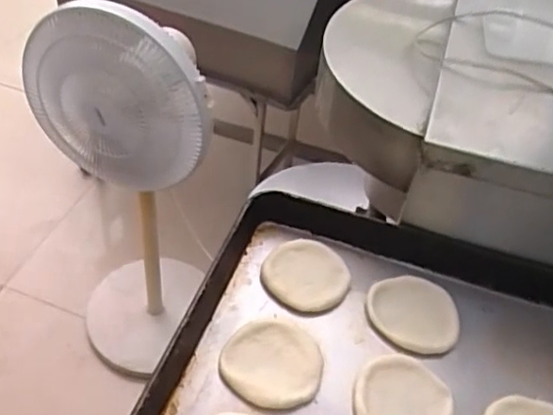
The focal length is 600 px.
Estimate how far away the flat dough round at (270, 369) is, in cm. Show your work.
Edge pixels: (218, 364), (323, 364)
Physical size ≈ 11.2 cm
Size in the image = 323 − 218 = 105 px
Depth = focal length × physical size / size in the image = 600 × 11.2 / 105 = 64.0 cm
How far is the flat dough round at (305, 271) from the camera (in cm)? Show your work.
Edge pixels: (260, 276), (350, 276)
Physical size ≈ 10.9 cm
Size in the image = 350 − 260 = 90 px
Depth = focal length × physical size / size in the image = 600 × 10.9 / 90 = 72.7 cm
